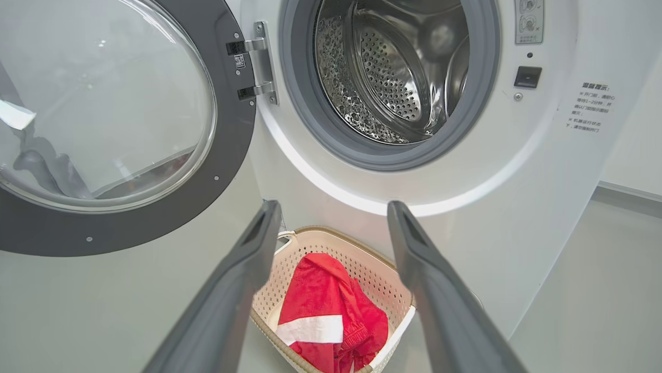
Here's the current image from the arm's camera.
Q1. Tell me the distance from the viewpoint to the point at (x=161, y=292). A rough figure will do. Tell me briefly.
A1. 61cm from the camera.

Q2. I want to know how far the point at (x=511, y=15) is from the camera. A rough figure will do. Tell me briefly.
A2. Roughly 26cm.

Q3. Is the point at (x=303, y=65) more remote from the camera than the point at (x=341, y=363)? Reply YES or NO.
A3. YES.

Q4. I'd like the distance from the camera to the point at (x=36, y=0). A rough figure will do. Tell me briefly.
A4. About 23cm from the camera.

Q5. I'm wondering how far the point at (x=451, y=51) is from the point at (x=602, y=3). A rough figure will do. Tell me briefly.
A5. 43cm or so.

